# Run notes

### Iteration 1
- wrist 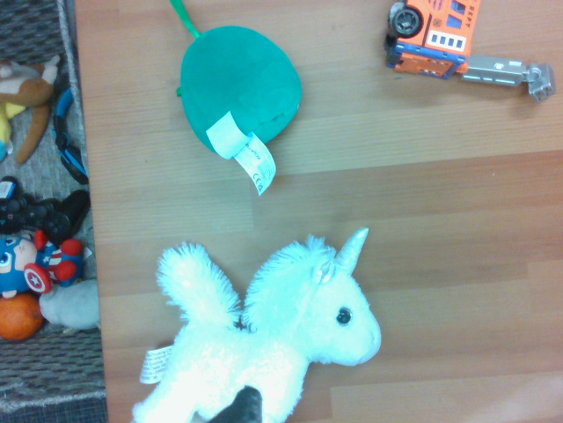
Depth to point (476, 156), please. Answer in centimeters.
About 41.5 centimeters.

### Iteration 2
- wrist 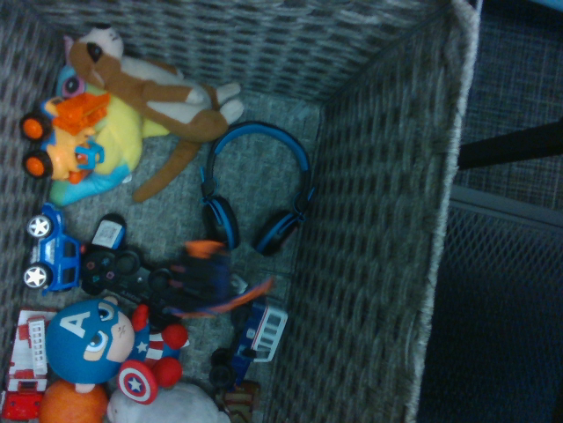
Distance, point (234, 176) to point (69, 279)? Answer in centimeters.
About 14.9 centimeters.
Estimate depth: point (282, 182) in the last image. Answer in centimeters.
About 44.3 centimeters.
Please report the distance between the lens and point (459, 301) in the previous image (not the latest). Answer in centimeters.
About 41.4 centimeters.
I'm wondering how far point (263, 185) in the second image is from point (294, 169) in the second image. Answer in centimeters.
About 2.9 centimeters.
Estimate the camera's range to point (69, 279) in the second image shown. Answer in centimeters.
About 41.2 centimeters.
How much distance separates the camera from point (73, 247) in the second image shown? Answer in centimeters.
About 41.3 centimeters.
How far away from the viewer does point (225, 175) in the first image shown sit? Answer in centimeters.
About 42.7 centimeters.
